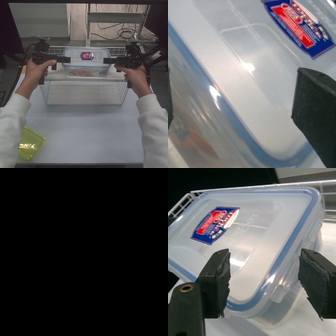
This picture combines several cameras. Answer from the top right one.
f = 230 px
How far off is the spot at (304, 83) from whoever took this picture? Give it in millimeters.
102 mm
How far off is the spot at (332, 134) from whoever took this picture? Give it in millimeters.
84 mm
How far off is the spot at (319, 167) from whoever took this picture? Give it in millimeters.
495 mm
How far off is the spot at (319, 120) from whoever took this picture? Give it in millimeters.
92 mm
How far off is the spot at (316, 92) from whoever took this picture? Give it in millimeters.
94 mm
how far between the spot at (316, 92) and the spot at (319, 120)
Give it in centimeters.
1.1 cm
